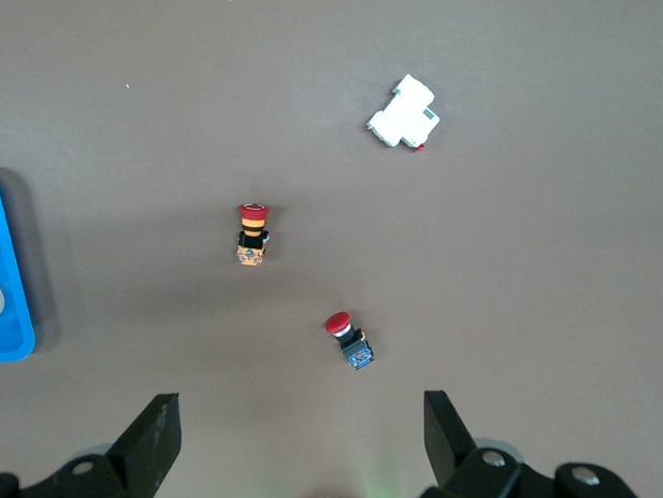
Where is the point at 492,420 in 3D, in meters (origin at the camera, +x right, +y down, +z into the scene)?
(0.252, 0.268, 0.649)

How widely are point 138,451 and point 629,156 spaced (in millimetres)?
657

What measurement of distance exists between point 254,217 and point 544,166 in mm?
391

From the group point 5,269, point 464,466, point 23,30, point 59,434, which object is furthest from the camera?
point 59,434

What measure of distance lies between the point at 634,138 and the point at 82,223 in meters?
0.748

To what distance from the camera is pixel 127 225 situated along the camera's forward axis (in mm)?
558

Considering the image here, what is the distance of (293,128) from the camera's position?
0.535 metres

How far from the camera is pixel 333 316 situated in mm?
597

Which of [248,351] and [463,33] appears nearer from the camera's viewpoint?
[463,33]

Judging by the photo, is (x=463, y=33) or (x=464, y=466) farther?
(x=463, y=33)

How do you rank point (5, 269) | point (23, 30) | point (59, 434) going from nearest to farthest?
point (23, 30) < point (5, 269) < point (59, 434)

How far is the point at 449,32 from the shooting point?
1.682 ft

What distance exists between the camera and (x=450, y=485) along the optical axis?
0.305 ft

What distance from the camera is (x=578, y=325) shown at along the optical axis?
614mm

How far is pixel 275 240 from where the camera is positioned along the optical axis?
0.570 meters

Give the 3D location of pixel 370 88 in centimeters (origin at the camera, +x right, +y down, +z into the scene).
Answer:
(4.9, -20.3, 52.6)

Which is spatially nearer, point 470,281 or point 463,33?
point 463,33

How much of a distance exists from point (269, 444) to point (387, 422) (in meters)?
0.188

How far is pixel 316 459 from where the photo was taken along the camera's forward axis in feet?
2.156

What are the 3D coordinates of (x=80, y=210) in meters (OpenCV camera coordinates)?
(-0.337, -0.052, 0.551)

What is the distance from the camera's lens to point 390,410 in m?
0.639

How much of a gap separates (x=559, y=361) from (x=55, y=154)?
768 millimetres

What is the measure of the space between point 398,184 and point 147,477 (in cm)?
48.2
